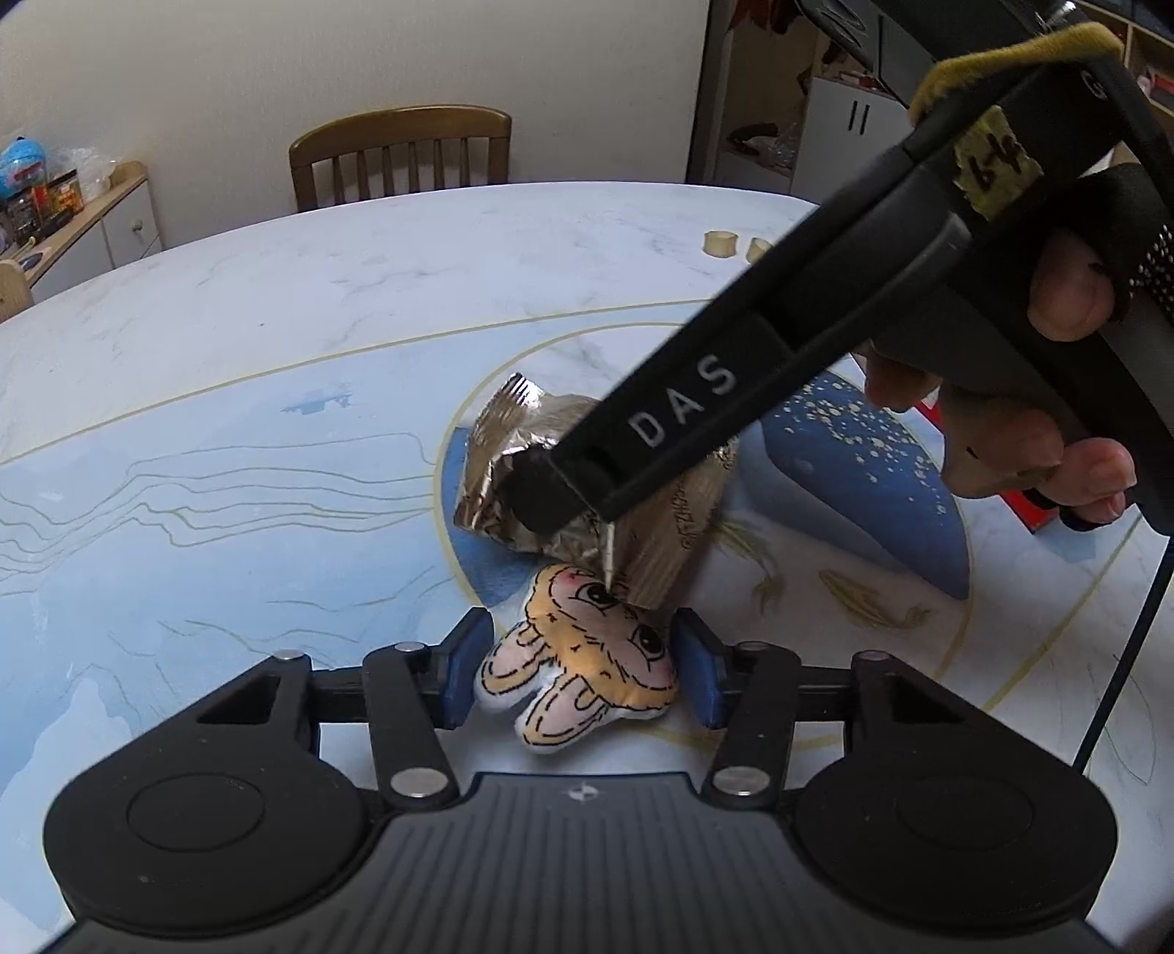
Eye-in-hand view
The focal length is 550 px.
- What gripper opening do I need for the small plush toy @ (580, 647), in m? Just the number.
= 0.038
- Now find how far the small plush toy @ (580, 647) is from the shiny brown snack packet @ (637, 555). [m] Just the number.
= 0.028
